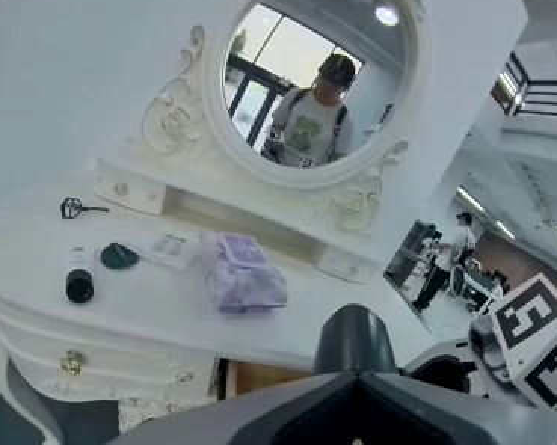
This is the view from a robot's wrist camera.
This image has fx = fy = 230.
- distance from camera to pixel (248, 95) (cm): 58.9
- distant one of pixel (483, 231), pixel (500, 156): pixel (483, 231)
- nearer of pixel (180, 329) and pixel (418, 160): pixel (180, 329)
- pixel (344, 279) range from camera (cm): 56.9
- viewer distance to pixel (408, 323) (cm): 46.5
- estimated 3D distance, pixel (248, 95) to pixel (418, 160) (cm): 52.3
